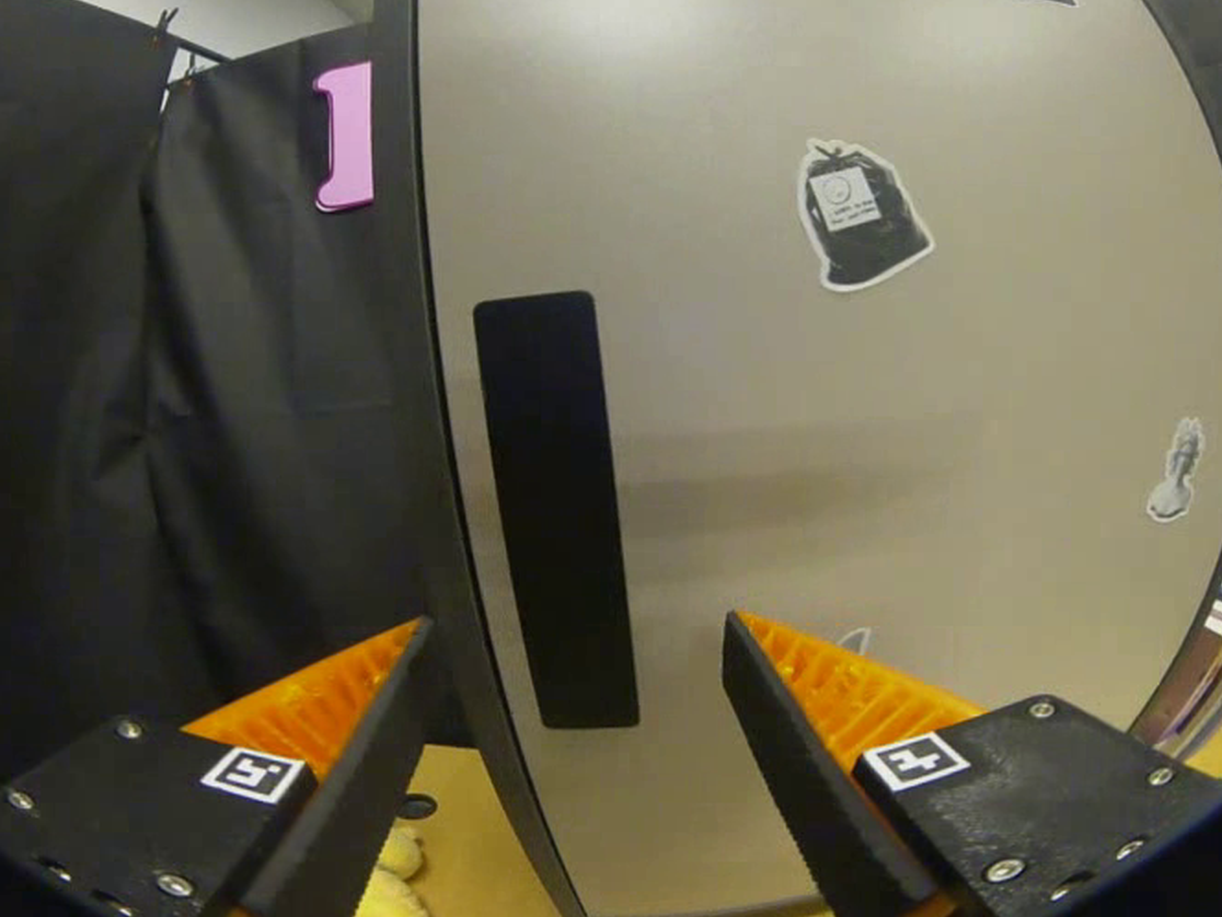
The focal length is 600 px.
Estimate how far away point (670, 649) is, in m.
0.184
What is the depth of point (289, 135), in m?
1.016
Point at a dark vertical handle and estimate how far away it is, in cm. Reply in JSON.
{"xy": [534, 330], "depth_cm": 18.0}
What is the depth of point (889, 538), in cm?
17.8
